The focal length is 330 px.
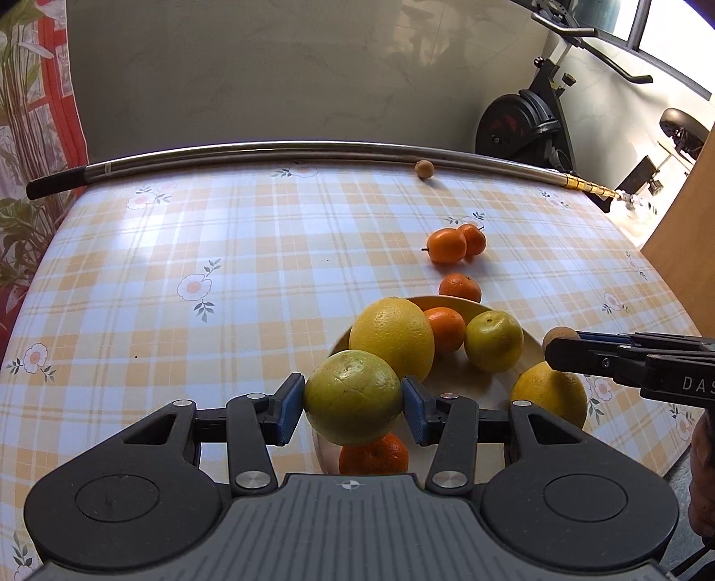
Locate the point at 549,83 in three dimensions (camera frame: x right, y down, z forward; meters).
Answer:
(0.752, -0.828, 0.899)

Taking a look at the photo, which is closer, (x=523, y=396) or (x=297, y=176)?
(x=523, y=396)

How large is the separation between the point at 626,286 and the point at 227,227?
0.536 m

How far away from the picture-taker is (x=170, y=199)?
1.119 feet

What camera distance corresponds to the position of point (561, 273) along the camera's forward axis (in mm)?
355

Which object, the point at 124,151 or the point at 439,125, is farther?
the point at 439,125

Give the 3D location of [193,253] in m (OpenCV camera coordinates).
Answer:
(-0.149, -0.046, 0.290)

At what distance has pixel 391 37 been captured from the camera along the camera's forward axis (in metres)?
1.045

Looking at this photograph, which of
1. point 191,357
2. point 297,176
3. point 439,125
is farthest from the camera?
point 439,125

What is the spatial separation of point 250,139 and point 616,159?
1550mm

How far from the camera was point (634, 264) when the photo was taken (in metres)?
0.415

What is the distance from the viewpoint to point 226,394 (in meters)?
0.210

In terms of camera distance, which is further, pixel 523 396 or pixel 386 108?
pixel 386 108

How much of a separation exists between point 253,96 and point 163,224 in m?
1.143

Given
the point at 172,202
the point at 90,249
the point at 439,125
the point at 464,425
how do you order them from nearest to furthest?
the point at 464,425
the point at 90,249
the point at 172,202
the point at 439,125

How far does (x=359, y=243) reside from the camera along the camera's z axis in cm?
33.0

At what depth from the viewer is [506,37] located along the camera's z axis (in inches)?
41.85

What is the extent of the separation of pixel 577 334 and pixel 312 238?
249 millimetres

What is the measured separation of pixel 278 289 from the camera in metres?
0.277

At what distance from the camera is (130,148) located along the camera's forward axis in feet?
3.705

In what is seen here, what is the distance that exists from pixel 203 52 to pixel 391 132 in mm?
916

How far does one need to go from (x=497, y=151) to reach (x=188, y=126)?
1332mm

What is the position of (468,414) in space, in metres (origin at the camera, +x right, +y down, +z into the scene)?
(0.035, 0.034, 0.092)
